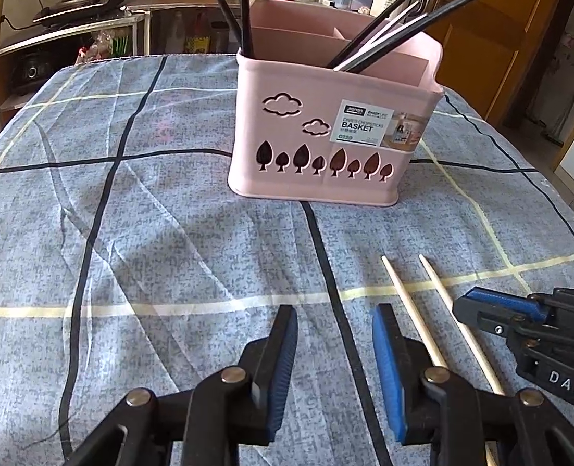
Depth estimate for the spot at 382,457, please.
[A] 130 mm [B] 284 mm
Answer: [A] 130 mm
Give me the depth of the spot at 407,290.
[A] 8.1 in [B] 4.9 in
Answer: [A] 8.1 in
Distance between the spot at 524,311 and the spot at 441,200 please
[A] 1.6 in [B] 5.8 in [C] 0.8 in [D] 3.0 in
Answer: [B] 5.8 in
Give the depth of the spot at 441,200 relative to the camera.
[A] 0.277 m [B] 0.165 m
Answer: [A] 0.277 m
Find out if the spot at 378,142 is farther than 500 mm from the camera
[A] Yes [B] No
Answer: [B] No
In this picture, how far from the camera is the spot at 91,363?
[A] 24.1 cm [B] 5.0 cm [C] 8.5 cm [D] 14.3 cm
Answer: [D] 14.3 cm
